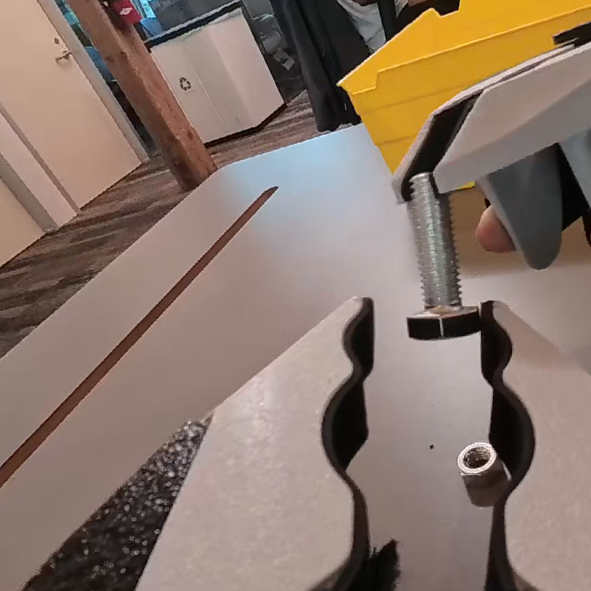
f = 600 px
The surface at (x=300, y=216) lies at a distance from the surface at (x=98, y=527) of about 20.3 in.
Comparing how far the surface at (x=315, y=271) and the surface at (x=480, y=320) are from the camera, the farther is the surface at (x=315, y=271).
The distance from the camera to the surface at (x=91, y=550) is 3.0 in.
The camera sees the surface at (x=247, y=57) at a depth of 188.3 in.
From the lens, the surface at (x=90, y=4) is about 140.7 in away.
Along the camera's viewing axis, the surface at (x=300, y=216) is 23.0 in out.
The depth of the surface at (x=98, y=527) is 3.2 in.
